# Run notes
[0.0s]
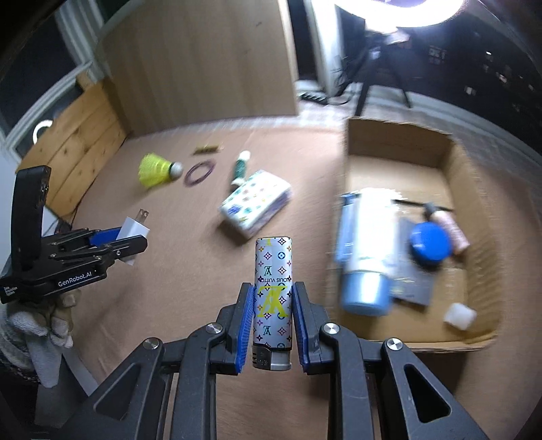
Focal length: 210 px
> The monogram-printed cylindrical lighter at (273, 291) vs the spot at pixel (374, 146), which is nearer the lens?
The monogram-printed cylindrical lighter at (273, 291).
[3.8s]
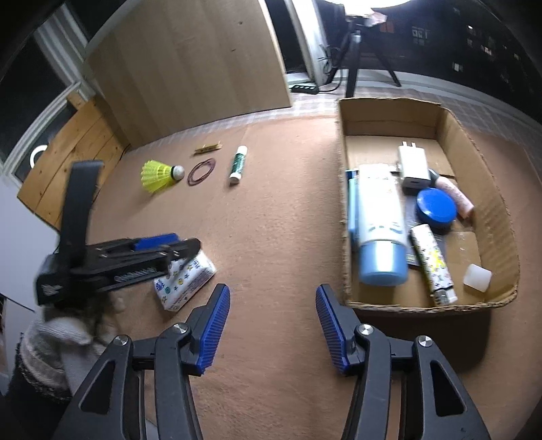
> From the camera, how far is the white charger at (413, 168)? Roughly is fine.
0.19 meters.
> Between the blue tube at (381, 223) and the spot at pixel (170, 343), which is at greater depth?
The blue tube at (381, 223).
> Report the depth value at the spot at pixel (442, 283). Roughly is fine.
0.13 meters.
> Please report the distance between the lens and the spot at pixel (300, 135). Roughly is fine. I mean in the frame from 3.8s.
0.31 meters.
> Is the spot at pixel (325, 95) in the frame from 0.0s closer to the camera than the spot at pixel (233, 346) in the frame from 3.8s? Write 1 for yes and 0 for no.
0
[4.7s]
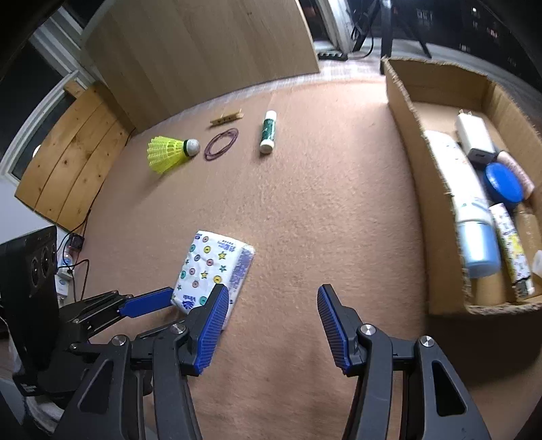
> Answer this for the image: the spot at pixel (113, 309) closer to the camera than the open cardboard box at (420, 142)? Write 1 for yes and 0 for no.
0
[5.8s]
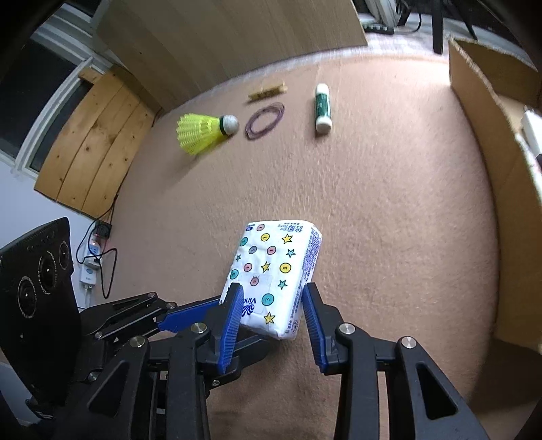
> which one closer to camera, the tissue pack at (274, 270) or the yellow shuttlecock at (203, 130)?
The tissue pack.
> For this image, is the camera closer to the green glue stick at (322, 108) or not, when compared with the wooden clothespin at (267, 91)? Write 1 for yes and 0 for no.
1
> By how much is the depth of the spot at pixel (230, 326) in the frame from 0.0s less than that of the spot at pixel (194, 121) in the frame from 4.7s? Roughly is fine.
0.27 meters.
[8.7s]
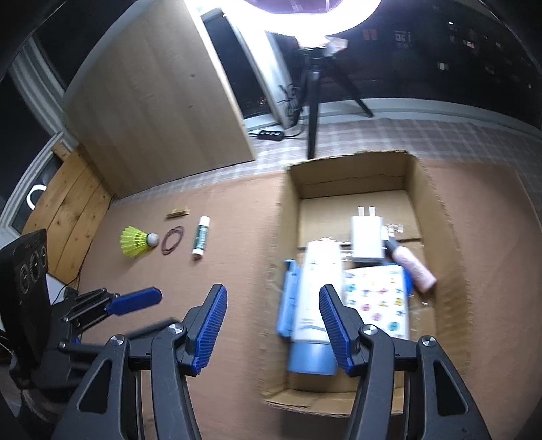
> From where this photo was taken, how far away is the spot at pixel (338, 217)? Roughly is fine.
0.26 meters.
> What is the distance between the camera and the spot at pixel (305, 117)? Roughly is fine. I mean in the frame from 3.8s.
0.33 meters.
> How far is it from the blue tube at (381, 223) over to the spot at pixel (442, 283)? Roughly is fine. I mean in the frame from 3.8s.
0.08 meters.
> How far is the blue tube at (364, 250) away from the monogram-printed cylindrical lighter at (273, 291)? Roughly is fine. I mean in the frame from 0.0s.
0.10 meters.
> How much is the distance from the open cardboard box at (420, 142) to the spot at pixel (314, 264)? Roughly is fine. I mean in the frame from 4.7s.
0.12 meters.
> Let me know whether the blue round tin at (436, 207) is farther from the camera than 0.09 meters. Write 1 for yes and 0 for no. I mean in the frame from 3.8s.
1
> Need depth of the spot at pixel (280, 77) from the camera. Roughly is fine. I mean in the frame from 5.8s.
0.26 meters.
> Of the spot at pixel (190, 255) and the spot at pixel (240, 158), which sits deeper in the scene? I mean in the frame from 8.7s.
The spot at pixel (240, 158).
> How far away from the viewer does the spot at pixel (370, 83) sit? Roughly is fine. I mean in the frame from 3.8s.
0.35 meters.
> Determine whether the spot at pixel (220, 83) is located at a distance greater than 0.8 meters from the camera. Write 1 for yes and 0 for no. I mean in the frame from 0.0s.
0
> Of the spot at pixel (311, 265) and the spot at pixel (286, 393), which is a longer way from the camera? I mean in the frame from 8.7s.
The spot at pixel (311, 265).
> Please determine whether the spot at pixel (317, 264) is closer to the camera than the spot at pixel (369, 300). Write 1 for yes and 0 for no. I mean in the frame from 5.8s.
0
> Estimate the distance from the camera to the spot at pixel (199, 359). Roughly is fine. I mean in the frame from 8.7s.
0.07 meters.
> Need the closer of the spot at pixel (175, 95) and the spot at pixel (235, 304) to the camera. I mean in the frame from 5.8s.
The spot at pixel (235, 304).
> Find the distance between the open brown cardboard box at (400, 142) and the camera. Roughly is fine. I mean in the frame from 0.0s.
0.23 meters.
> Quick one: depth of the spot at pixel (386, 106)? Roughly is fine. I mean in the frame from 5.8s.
0.15 meters.
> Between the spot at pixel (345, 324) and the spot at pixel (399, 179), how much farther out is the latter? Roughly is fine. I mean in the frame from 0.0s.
0.06 meters.
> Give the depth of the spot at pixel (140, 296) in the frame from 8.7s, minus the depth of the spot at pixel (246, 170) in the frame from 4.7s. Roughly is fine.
-0.06 meters.
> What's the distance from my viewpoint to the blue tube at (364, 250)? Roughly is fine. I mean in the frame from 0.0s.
0.17 meters.
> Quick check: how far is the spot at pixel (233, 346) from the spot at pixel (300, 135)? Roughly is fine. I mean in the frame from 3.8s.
0.31 meters.
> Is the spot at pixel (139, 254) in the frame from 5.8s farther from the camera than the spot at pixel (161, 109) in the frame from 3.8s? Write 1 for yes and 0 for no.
0
